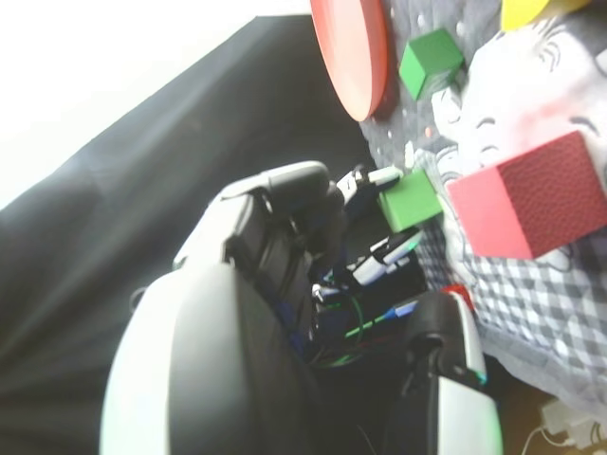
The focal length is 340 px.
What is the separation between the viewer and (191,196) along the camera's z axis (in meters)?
0.584

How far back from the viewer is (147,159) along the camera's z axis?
0.590 m

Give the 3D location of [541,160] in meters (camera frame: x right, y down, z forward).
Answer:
(0.100, -0.042, 0.138)

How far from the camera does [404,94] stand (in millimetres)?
309

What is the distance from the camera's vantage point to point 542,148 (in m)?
0.138

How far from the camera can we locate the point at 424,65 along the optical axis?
20.8 centimetres

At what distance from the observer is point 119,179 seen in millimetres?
594

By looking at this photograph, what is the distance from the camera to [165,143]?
1.928 feet

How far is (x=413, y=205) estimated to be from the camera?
35.1 cm

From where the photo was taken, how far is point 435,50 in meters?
0.209
